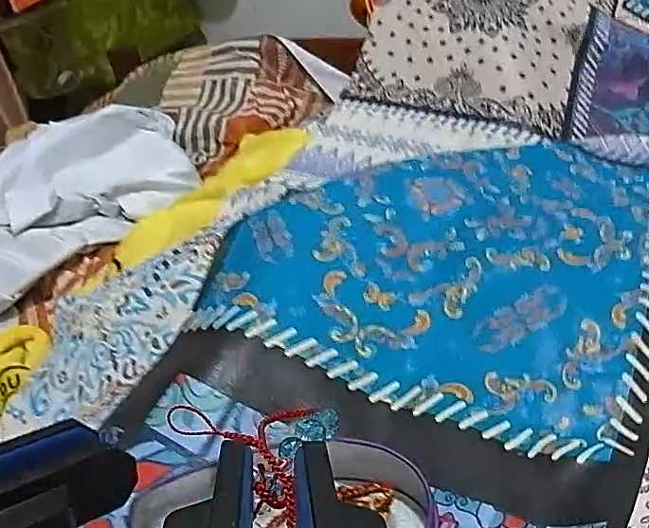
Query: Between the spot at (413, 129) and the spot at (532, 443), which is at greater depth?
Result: spot at (413, 129)
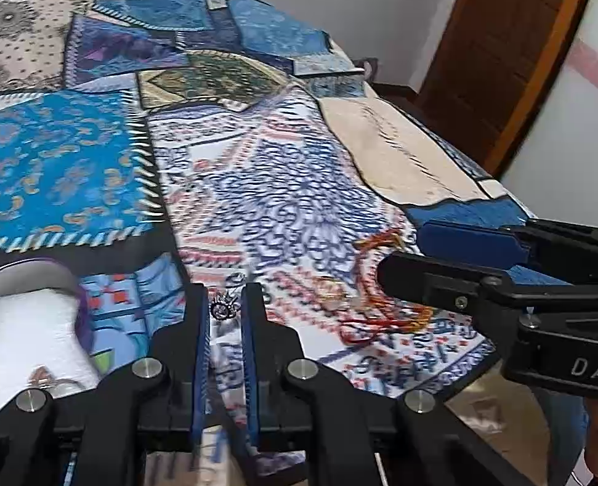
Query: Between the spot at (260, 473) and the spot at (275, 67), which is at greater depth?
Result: spot at (275, 67)
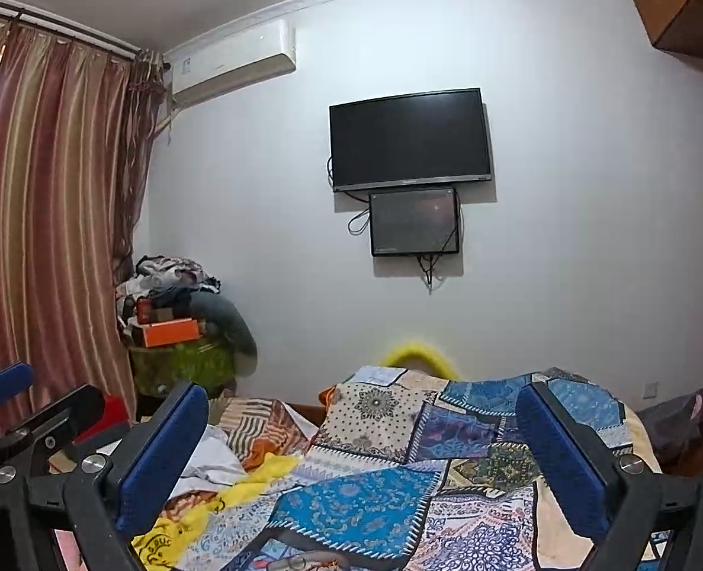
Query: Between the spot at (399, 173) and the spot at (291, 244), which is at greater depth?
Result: spot at (291, 244)
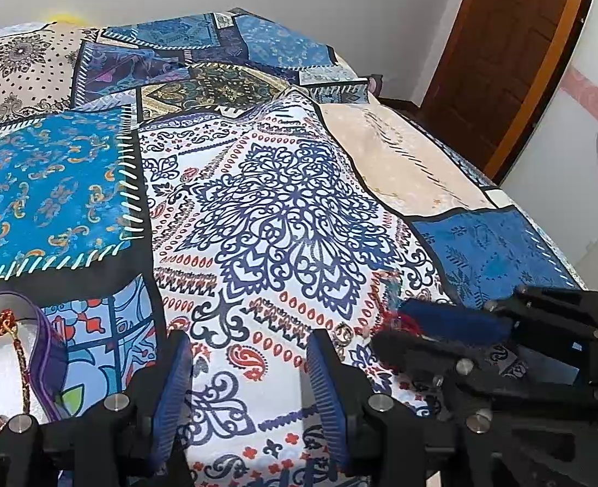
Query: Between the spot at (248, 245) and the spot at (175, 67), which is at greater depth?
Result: spot at (175, 67)
